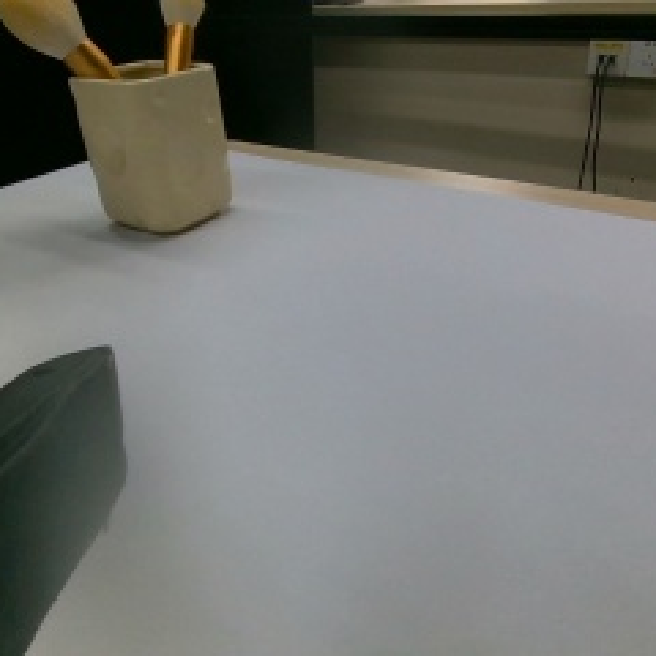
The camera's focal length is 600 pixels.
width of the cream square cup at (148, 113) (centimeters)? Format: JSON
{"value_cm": 9.6}

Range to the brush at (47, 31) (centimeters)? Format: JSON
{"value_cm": 37.8}

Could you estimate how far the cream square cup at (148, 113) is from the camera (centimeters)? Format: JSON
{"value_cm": 39.1}

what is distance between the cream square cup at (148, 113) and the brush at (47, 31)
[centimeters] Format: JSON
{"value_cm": 7.9}

